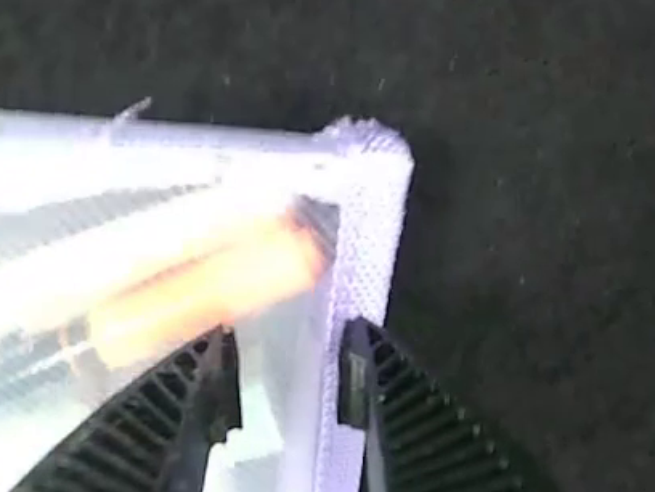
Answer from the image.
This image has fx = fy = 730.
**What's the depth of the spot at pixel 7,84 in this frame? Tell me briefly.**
Maybe 13.8 cm.

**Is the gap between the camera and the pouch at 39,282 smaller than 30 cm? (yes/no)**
Yes

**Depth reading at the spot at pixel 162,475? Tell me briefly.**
About 9.4 cm from the camera.

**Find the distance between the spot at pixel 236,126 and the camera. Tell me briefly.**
14.2 cm, roughly.

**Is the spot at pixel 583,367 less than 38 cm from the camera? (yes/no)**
Yes

